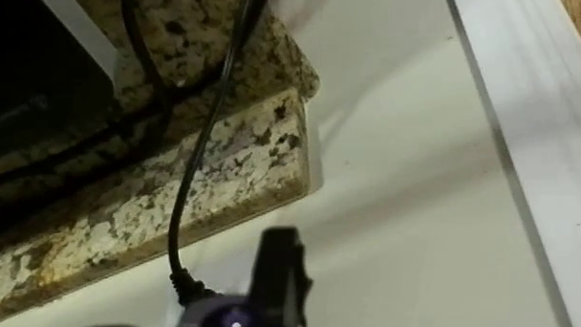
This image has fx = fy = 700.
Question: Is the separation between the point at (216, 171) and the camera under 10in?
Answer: No

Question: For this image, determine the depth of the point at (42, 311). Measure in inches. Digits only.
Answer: 22.2

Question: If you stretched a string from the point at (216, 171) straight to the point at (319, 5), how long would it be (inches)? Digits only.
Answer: 8.4

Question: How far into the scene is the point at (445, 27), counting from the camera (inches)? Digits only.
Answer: 21.4

